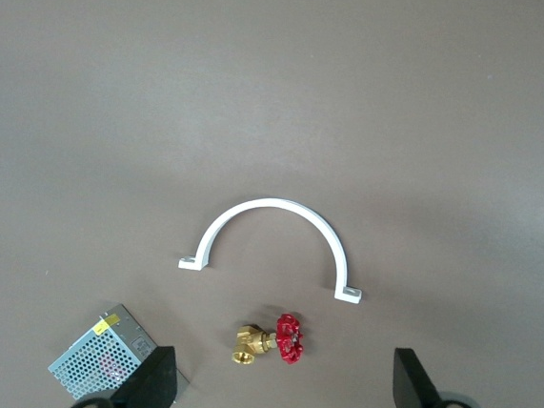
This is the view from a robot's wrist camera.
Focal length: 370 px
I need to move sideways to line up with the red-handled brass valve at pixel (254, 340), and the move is 5 centimetres left.
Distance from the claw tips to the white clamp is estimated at 26 centimetres.
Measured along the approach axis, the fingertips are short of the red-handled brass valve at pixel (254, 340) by 23 centimetres.
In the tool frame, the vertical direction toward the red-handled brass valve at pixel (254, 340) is down.
